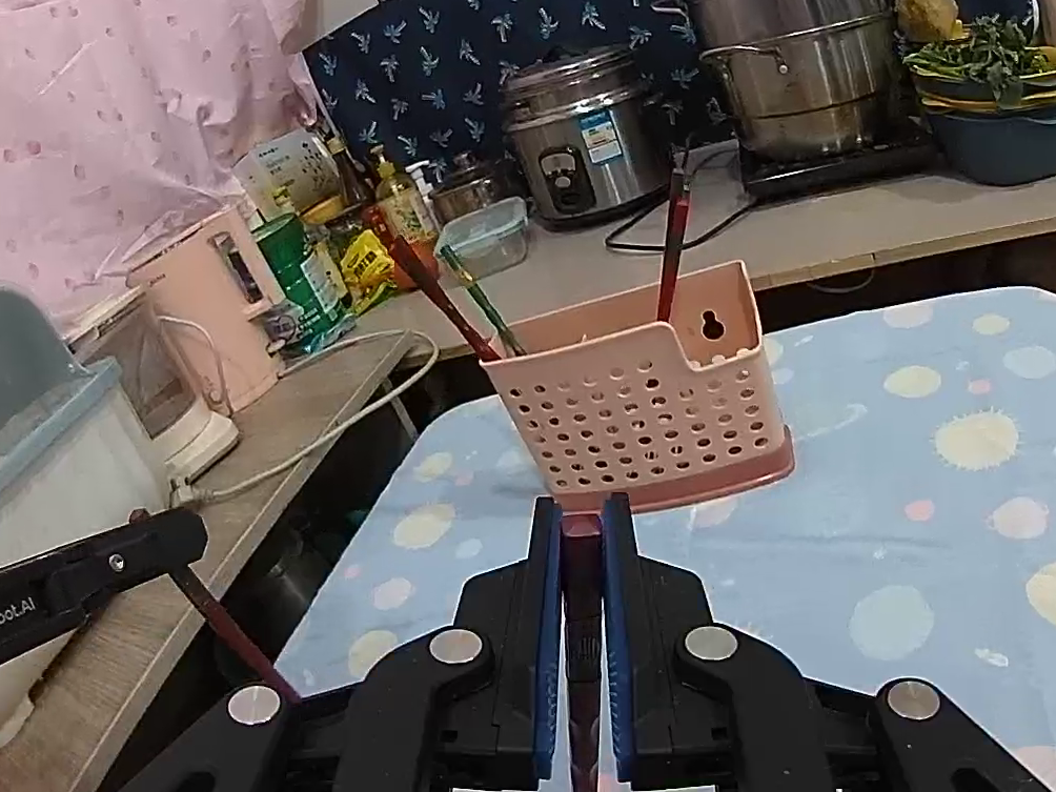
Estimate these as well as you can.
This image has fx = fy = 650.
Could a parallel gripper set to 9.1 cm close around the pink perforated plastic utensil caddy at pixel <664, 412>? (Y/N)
N.
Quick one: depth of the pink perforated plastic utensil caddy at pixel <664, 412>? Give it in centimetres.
43.1 cm.
